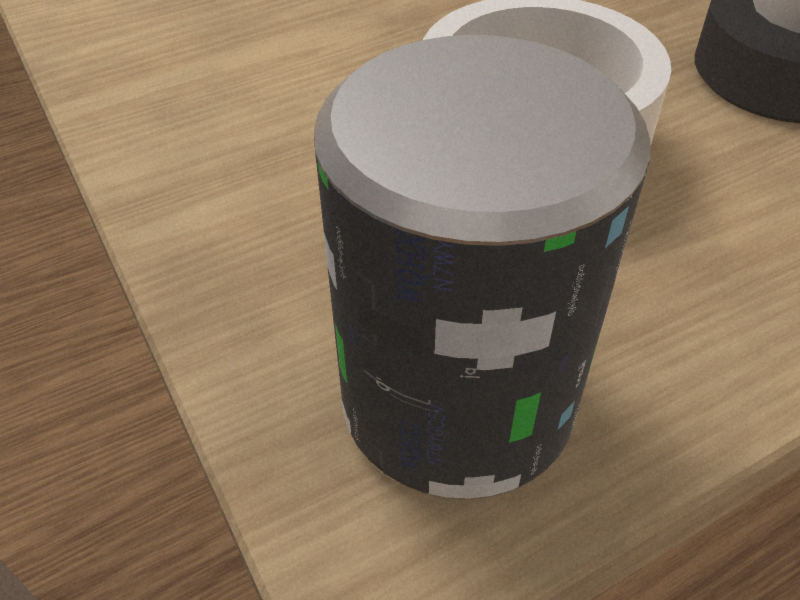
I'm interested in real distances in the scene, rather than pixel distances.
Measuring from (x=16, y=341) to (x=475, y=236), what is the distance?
153.3cm

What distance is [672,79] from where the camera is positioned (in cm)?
37.7

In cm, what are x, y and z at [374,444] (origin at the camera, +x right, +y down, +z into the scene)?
(-0.7, 4.1, 22.1)

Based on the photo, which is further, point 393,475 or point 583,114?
point 393,475

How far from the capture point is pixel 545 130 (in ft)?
0.541

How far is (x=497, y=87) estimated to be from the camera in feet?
0.577

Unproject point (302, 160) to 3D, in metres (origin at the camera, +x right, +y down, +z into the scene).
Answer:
(-0.042, -0.060, 0.336)

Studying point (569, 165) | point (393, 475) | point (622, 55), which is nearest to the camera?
point (569, 165)

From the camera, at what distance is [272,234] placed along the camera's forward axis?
0.305m

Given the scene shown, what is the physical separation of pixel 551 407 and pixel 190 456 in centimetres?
120.3

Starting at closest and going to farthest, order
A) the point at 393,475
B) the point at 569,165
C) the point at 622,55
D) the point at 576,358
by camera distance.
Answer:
the point at 569,165 → the point at 576,358 → the point at 393,475 → the point at 622,55

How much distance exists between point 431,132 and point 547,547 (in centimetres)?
12.3

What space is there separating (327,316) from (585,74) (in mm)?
132

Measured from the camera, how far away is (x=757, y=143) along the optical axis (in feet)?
1.123

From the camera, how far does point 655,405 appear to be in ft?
0.819

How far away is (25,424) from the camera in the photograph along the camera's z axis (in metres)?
1.357

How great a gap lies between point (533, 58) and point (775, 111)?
0.214m

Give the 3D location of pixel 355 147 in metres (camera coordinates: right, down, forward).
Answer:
(-0.009, -0.032, 0.161)

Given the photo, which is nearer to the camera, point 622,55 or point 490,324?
point 490,324

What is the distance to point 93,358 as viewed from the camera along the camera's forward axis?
4.772ft

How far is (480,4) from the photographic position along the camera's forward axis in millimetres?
330
